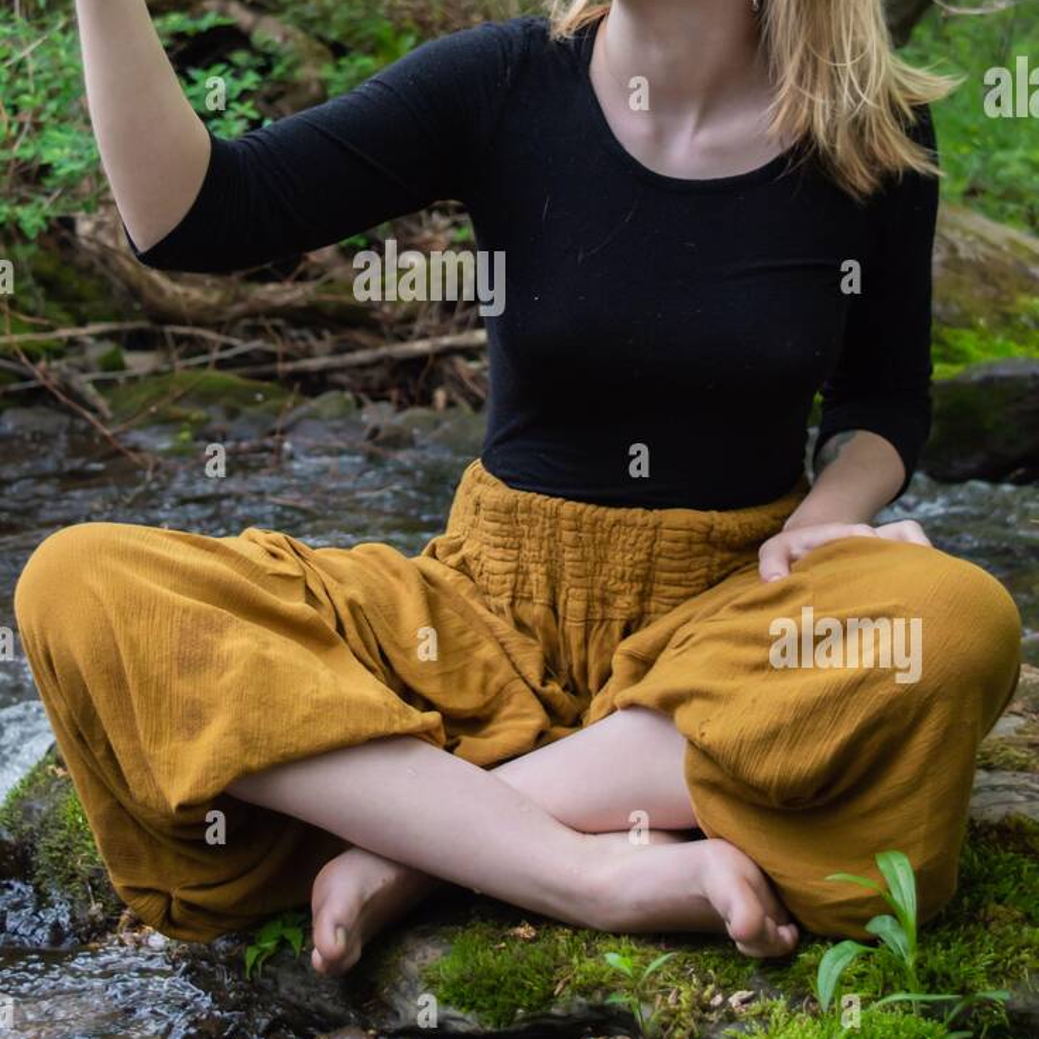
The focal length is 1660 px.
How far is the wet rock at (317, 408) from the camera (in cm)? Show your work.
Edges: (286, 416), (358, 408)
Actual span: about 26.6 cm
Apparent span = sqrt((358 - 286)^2 + (416 - 408)^2) = 72 px
Distance from the camera = focal length * actual span / apparent span = 1660 * 26.6 / 72 = 613.3 cm
